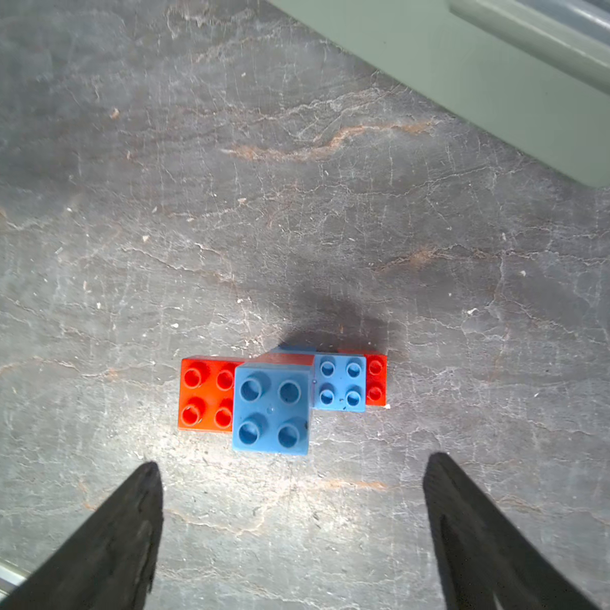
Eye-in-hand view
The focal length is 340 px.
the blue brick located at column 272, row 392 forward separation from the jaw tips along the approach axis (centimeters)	5
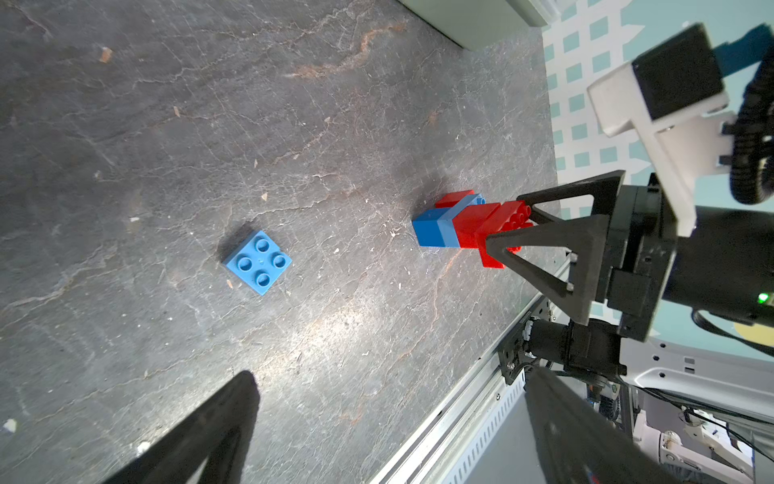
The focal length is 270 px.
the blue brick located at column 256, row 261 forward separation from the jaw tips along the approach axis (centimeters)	10
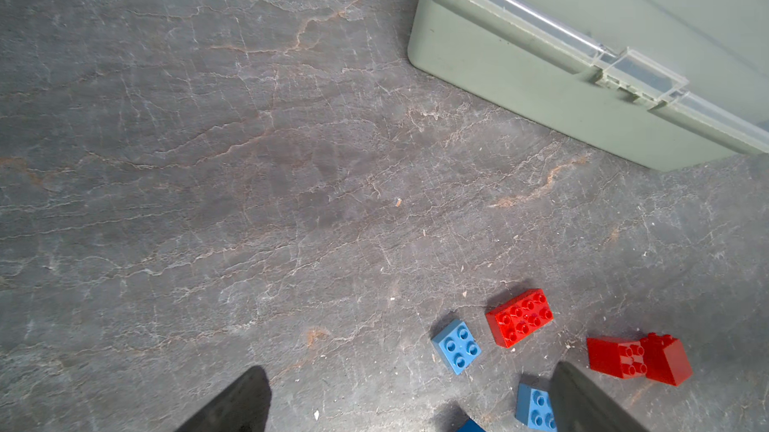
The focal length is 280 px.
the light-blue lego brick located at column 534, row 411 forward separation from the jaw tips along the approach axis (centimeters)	10
